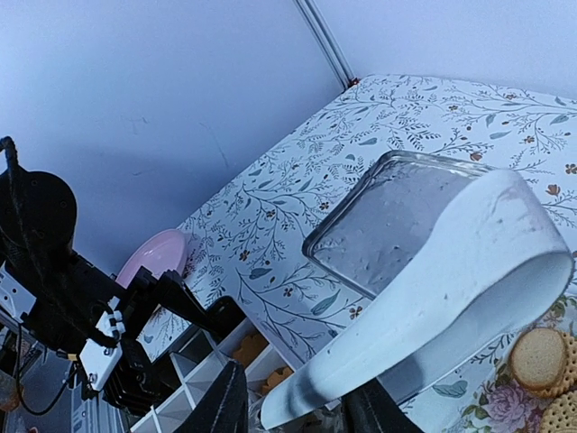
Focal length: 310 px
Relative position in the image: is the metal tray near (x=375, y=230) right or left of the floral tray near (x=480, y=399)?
Left.

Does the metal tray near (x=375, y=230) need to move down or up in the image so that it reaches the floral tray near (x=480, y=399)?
Down.

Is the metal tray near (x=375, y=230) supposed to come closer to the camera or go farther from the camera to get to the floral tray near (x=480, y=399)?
Closer.

